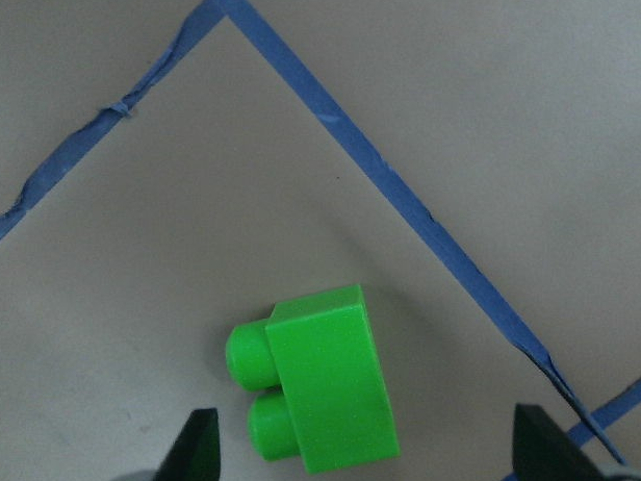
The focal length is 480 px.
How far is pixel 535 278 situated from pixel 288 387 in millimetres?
111

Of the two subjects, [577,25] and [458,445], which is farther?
[458,445]

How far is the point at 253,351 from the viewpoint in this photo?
185 millimetres

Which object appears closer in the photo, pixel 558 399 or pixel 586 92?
pixel 586 92

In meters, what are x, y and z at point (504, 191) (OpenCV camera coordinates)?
(0.075, -0.020, 0.195)

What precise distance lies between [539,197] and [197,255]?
14.4cm

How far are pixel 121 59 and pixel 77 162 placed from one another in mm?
46

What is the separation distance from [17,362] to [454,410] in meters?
0.197

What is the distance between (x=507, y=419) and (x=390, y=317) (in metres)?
0.070

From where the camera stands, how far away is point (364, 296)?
20.5 cm

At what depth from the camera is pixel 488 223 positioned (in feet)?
0.647

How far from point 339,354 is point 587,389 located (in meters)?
0.116

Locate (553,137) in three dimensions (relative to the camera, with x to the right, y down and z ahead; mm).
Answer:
(93, -41, 190)

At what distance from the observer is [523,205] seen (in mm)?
195

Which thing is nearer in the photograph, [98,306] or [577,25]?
[577,25]

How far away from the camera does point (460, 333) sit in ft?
0.675

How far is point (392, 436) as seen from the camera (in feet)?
0.597

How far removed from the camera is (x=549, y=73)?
0.611 feet

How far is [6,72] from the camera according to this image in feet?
0.647

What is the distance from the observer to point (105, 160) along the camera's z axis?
201mm

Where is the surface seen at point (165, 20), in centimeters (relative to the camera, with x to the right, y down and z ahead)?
(-6.1, -8.7, 19.1)
